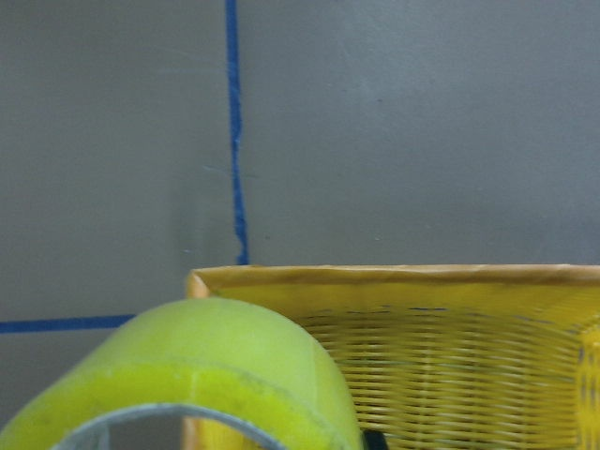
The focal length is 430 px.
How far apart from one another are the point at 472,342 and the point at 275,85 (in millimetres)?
267

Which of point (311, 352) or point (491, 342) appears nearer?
point (311, 352)

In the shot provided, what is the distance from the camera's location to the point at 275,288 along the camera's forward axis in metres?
0.29

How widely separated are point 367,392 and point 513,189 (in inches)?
7.44

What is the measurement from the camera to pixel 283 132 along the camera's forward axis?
38.1 cm

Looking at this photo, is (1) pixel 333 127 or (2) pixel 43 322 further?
(2) pixel 43 322

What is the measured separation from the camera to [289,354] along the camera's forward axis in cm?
11.6

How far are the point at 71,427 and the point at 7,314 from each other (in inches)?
16.31

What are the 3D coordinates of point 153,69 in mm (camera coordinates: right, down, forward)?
(-143, -149, 419)

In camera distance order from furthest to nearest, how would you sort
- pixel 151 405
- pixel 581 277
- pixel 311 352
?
1. pixel 581 277
2. pixel 311 352
3. pixel 151 405

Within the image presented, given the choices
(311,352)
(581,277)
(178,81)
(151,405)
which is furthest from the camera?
(178,81)

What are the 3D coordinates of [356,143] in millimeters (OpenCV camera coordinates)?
(47, -67, 365)

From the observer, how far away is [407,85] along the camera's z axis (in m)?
0.36

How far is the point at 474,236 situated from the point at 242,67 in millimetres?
250

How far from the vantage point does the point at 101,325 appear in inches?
15.84

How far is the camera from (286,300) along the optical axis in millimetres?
306

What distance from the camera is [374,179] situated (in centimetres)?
35.8

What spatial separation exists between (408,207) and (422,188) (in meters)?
0.02

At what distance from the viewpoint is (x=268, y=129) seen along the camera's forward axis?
1.263 feet

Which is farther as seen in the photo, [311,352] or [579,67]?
[579,67]

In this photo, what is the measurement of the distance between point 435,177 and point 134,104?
0.29 meters

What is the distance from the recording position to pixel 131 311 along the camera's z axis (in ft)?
1.30

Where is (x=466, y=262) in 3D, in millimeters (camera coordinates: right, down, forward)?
(128, 30, 335)
